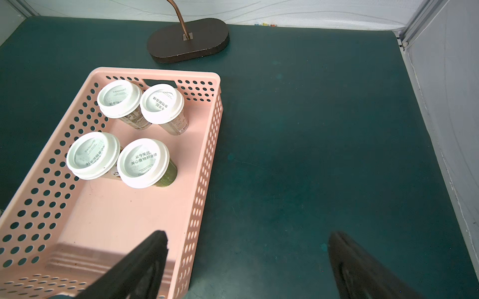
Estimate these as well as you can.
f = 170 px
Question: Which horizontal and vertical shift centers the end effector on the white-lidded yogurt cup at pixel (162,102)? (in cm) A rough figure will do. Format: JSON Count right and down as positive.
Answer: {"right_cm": -15, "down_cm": -2}

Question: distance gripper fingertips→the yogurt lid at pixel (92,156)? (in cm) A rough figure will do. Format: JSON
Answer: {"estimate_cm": 30}

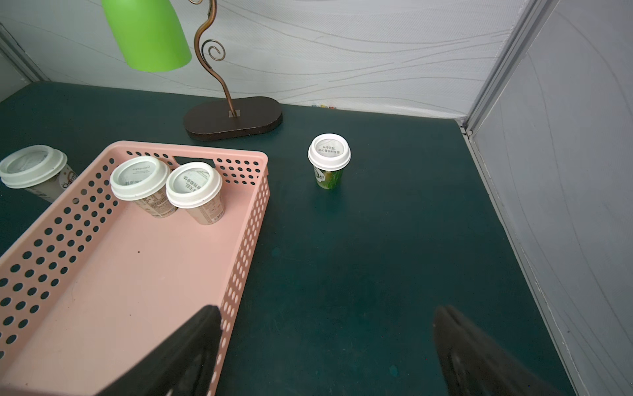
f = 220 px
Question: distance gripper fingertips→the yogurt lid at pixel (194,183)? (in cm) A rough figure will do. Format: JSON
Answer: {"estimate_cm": 31}

